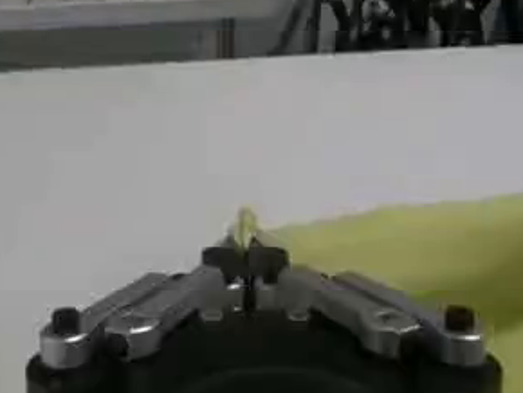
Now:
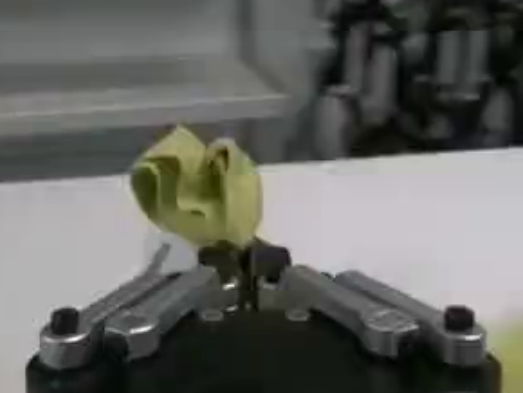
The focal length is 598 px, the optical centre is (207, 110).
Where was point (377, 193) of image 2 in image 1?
[413, 91]
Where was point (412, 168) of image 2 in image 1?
[447, 64]
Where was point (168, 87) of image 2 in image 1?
out of view
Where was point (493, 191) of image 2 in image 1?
out of view
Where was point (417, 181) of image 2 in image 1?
[457, 78]
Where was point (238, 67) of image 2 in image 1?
out of view
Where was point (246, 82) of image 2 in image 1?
out of view
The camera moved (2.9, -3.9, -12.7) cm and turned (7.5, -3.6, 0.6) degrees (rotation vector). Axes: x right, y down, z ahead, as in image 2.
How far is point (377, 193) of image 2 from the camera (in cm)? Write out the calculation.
In image 1: (413, 91)
Lens distortion: small
Without the rotation = (413, 91) rotated by (-7.5, 3.6, -0.6) degrees = (457, 168)
Disparity in x = 457 − 377 = 80 px
Pixels from centre = 457 − 207 = 250 px
Depth = (focal length × move right − pixels from centre × move ahead) ÷ disparity = (598 × 2.9 − 250 × (-12.7)) ÷ 80 = (1734.2 − (-3175)) ÷ 80 = 4909.2 ÷ 80 = 61.4 cm
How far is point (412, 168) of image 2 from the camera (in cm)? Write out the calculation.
In image 1: (447, 64)
Lens distortion: small
Without the rotation = (447, 64) rotated by (-7.5, 3.6, -0.6) degrees = (491, 139)
Disparity in x = 491 − 412 = 79 px
Pixels from centre = 491 − 207 = 284 px
Depth = (focal length × move right − pixels from centre × move ahead) ÷ disparity = (598 × 2.9 − 284 × (-12.7)) ÷ 79 = (1734.2 − (-3606.8)) ÷ 79 = 5341 ÷ 79 = 67.6 cm
